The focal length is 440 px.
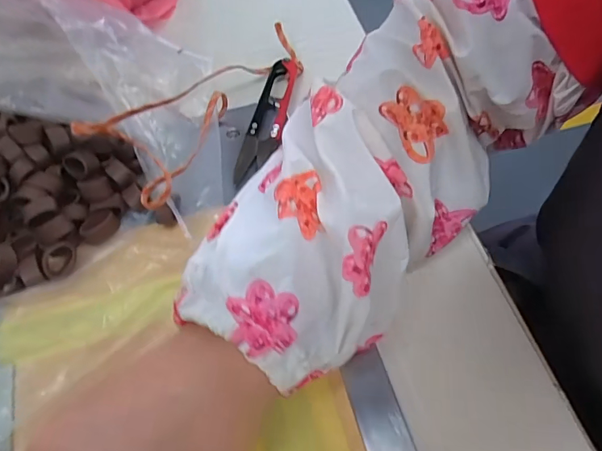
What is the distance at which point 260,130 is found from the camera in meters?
0.287

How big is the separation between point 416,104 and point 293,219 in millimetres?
86

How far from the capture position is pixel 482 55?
0.634 feet

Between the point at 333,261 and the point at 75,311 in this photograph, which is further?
the point at 75,311

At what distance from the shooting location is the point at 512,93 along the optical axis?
19.9 cm

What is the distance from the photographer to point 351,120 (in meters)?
0.185

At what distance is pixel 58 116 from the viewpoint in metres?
0.252

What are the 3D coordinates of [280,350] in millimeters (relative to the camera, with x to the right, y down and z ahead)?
(-7, 44, 156)

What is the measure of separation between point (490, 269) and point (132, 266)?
200 millimetres

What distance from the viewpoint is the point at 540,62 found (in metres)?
0.192

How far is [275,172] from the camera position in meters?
0.216

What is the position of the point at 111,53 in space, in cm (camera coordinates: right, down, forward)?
(-11.4, -10.4, 26.3)

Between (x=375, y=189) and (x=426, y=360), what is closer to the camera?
(x=375, y=189)

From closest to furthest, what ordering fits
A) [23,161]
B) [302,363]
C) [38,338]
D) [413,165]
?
[302,363] → [413,165] → [38,338] → [23,161]

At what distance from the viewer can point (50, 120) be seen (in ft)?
0.828

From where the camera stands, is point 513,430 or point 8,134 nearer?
point 513,430

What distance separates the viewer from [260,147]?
0.918 feet

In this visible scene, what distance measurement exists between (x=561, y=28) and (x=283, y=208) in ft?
0.439

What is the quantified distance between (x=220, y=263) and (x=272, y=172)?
64mm

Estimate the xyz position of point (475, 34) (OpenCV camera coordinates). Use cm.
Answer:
(7.7, -8.4, 19.3)

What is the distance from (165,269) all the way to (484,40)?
195 mm

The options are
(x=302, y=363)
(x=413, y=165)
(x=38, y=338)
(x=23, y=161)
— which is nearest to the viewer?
(x=302, y=363)
